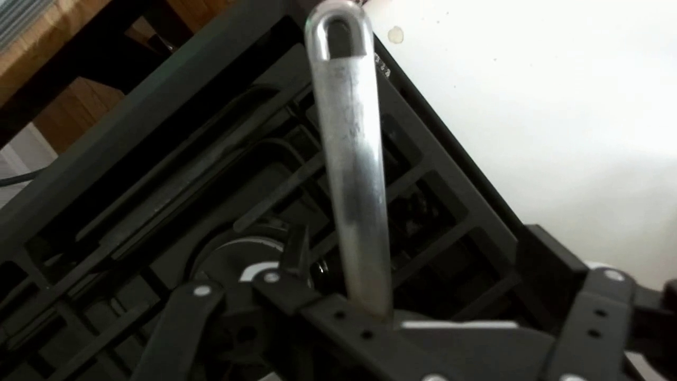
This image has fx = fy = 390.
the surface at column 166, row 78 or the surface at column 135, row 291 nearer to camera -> The surface at column 166, row 78.
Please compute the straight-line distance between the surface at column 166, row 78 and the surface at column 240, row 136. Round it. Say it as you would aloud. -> Three inches.
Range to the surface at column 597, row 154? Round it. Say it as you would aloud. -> Twelve inches.
